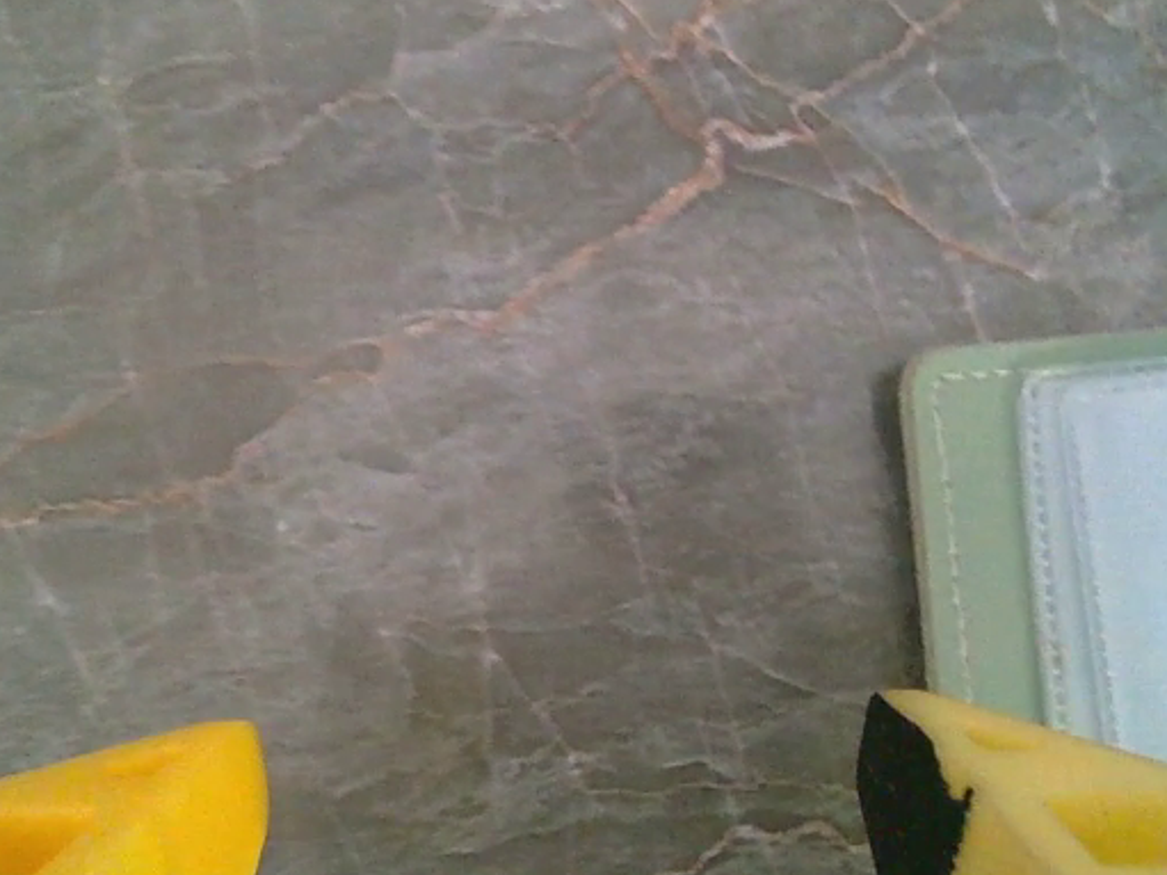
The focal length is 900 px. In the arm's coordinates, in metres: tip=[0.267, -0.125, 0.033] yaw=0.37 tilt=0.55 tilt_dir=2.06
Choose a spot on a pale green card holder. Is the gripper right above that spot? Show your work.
Pale green card holder: pixel (962, 394)
Going straight down, the gripper lands at: (575, 690)
Gap right in the picture ≈ 0.051 m
Gap up in the picture ≈ 0.037 m
Picture right, in the arm's axes = (cos(yaw), sin(yaw)) = (cos(0.37), sin(0.37)) = (0.932, 0.362)
Picture up, in the arm's axes = (-sin(yaw), cos(yaw)) = (-0.362, 0.932)
Move = gap right · picture right + gap up · picture up = 0.051 · (0.932, 0.362) + 0.037 · (-0.362, 0.932) = (0.034, 0.053) m
Goal = tip + move = (0.267, -0.125) + (0.034, 0.053) = (0.301, -0.072) m
Distance to move = √(0.034² + 0.053²) = 0.063 m
Lined up (within 0.02 m)? 0.063 ≥ 0.02, so no
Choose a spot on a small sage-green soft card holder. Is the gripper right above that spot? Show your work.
Small sage-green soft card holder: pixel (1099, 476)
Going straight down, the gripper lands at: (575, 690)
Gap right in the picture ≈ 0.064 m
Gap up in the picture ≈ 0.027 m
Picture right, in the arm's axes = (cos(yaw), sin(yaw)) = (cos(0.37), sin(0.37)) = (0.932, 0.362)
Picture up, in the arm's axes = (-sin(yaw), cos(yaw)) = (-0.362, 0.932)
Move = gap right · picture right + gap up · picture up = 0.064 · (0.932, 0.362) + 0.027 · (-0.362, 0.932) = (0.050, 0.048) m
Goal = tip + move = (0.267, -0.125) + (0.050, 0.048) = (0.317, -0.077) m
Distance to move = √(0.050² + 0.048²) = 0.069 m
Lined up (within 0.02 m)? 0.069 ≥ 0.02, so no
